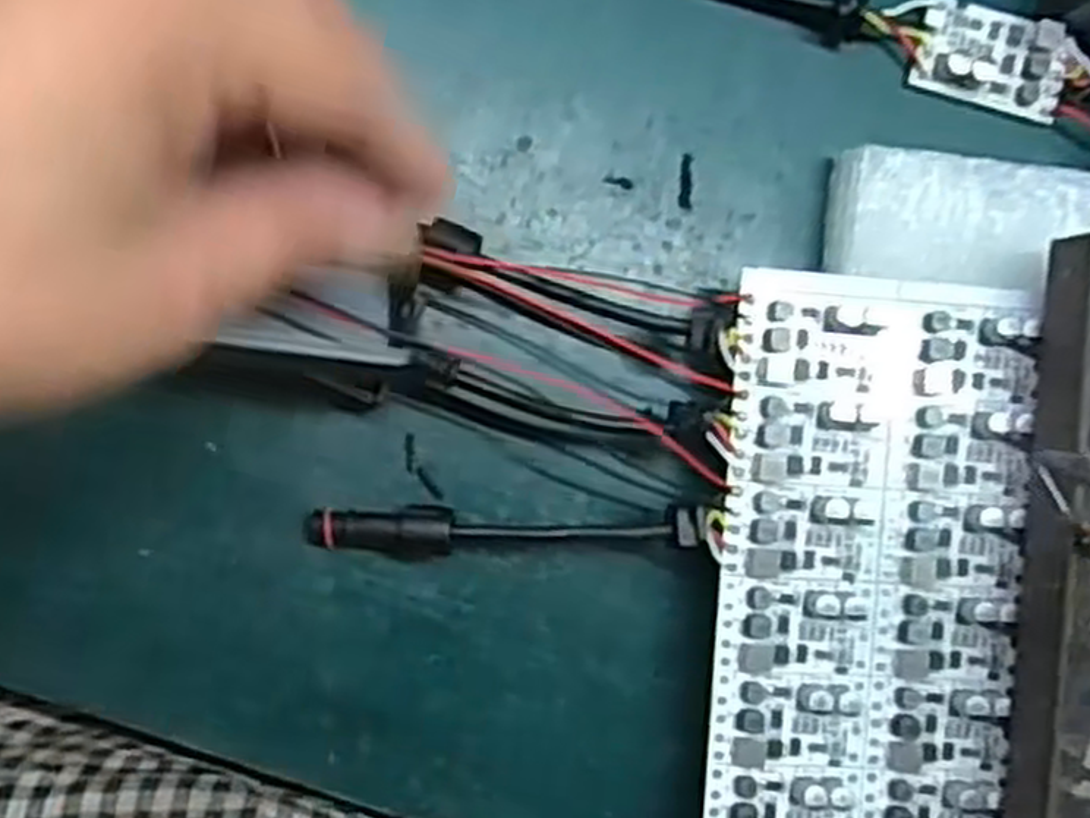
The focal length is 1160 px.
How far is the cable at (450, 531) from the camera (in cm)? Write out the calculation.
Edges: (302, 531), (720, 531)
Real size: about 10.3 cm
Size in pixels = 720 - 302 = 418 px
Depth = focal length * real size / size in pixels = 1160 * 10.3 / 418 = 28.6 cm
